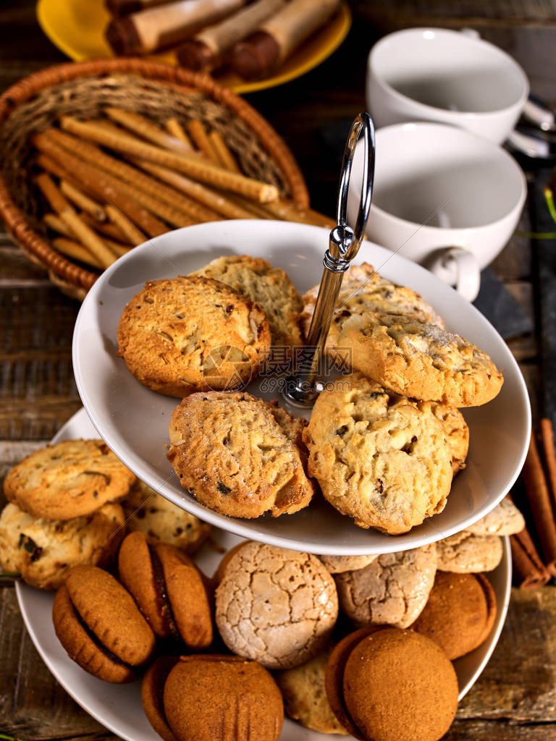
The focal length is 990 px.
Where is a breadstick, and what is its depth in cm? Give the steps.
Pixel: (175, 161)
Edges: (61, 121), (277, 196)
Size in pixels = √((277 - 61)² + (196 - 121)²) = 229 px
True size ≈ 13.5 cm
Depth = focal length × true size / size in pixels = 990 × 13.5 / 229 = 58.4 cm
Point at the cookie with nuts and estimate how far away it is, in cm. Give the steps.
Pixel: (378, 455)
Edges: (324, 391), (429, 516)
Size in pixels = √((429 - 324)² + (516 - 391)²) = 163 px
True size ≈ 6.4 cm
Depth = focal length × true size / size in pixels = 990 × 6.4 / 163 = 38.9 cm
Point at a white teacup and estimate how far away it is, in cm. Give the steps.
Pixel: (441, 199)
Edges: (358, 146), (503, 245)
Size in pixels = √((503 - 358)² + (245 - 146)²) = 176 px
True size ≈ 10.2 cm
Depth = focal length × true size / size in pixels = 990 × 10.2 / 176 = 57.4 cm
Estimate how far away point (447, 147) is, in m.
0.580
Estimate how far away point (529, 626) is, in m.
0.506
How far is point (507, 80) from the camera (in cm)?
63.9
